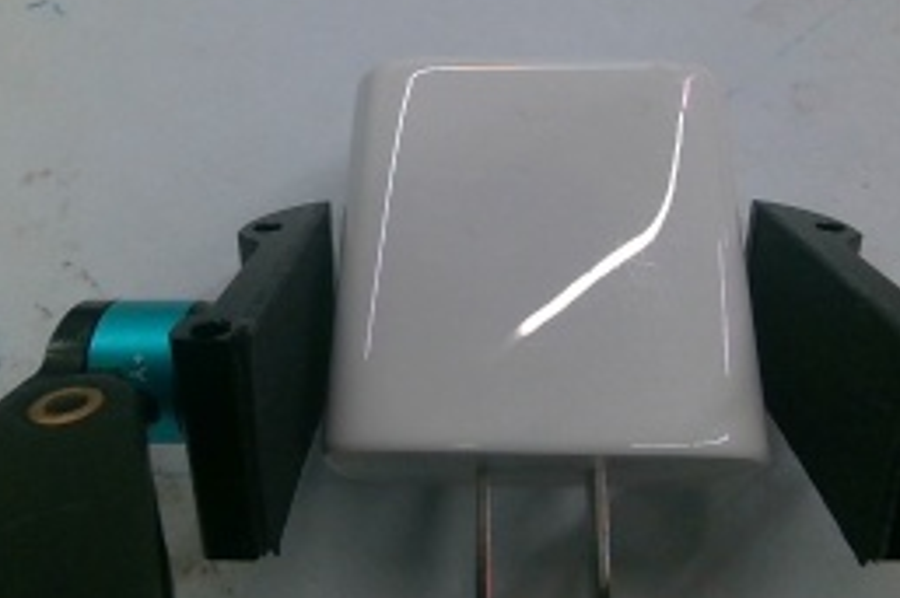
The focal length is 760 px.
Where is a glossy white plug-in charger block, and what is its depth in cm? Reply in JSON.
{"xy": [548, 347], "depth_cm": 7.4}
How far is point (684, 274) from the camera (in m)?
0.077
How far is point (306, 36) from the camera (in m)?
0.131
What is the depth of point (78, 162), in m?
0.122
